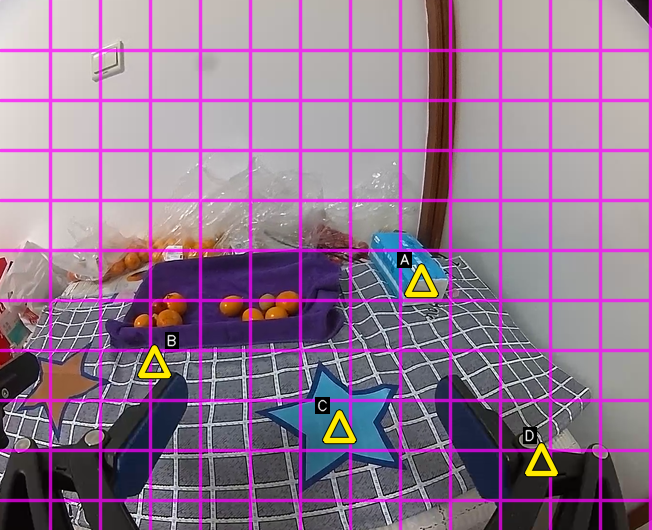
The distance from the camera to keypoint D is 0.052 m.
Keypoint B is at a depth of 0.376 m.
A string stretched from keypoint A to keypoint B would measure 0.439 m.
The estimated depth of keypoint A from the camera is 0.468 m.
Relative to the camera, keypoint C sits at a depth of 0.301 m.
